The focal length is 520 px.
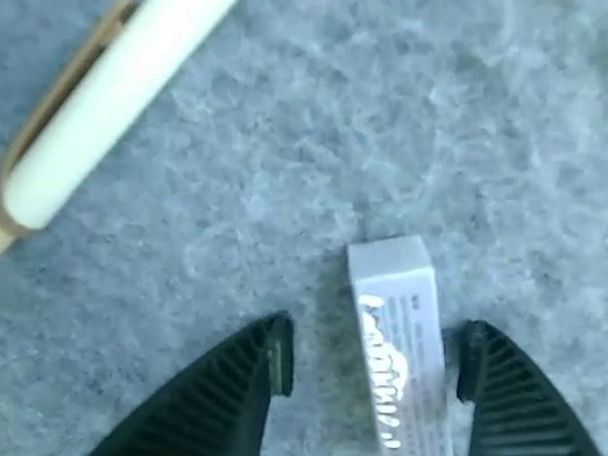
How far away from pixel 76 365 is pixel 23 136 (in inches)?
2.22

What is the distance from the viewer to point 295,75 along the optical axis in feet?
0.31

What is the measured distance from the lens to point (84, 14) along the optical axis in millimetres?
94

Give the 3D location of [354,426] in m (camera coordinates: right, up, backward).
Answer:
(0.012, -0.048, -0.128)

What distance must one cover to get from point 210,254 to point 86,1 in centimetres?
5.2

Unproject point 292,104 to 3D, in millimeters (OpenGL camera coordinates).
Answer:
(-2, 23, -98)

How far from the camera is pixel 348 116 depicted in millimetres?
98

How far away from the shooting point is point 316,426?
12.9 cm

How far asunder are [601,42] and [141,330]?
0.11m

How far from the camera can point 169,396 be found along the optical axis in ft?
0.31

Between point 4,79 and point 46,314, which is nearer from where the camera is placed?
point 4,79

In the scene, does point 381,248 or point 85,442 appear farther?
point 85,442

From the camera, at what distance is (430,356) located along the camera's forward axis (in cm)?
10.0

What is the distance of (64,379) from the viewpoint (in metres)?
0.13

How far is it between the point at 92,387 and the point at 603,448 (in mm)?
123

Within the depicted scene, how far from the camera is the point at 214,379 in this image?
10.0 centimetres

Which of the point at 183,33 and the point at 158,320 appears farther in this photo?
the point at 158,320

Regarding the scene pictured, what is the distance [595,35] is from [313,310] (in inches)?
2.99

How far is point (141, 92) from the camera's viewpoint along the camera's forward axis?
9.2 cm

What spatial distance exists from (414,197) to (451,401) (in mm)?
53

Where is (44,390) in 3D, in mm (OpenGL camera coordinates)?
(-62, -39, -129)
